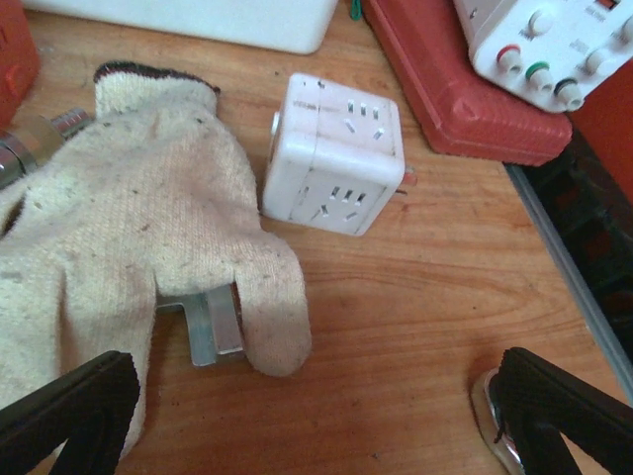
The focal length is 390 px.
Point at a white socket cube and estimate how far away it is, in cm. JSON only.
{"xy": [335, 154], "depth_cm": 16.3}
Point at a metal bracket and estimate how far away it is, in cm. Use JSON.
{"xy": [212, 332], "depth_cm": 14.5}
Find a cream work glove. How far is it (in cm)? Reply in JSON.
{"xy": [119, 237], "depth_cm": 12.6}
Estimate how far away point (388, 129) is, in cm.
18.0
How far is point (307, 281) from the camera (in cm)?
19.0
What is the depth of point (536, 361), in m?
0.080
